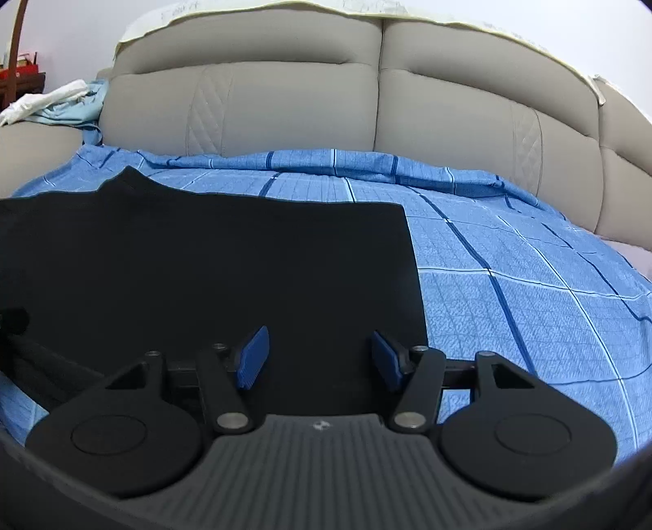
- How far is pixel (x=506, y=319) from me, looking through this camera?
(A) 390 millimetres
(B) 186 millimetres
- B
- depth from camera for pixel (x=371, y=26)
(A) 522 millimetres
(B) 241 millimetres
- A
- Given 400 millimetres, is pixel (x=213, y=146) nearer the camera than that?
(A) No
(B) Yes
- A
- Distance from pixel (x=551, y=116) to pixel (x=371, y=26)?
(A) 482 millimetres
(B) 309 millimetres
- A
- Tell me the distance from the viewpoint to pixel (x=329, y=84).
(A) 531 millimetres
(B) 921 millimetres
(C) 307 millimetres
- A
